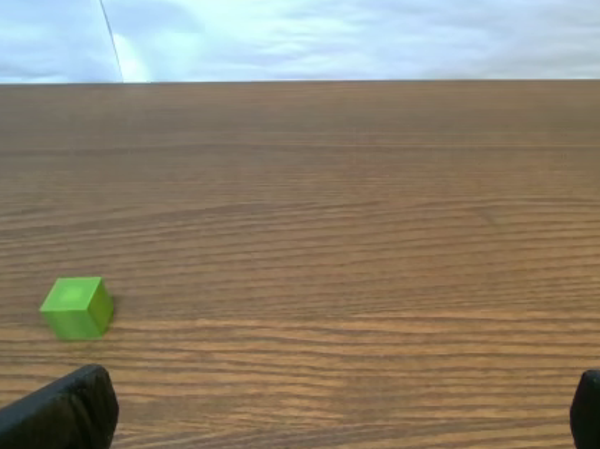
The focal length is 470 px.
(1) Please estimate how far the green cube near [76, 309] lies ahead of the gripper tips along its pointing axis. Roughly is fine. Spell it out.
Solution: Fourteen centimetres
(2) Which way to the green cube near [76, 309] from the tool tip, left or right?
Solution: Left
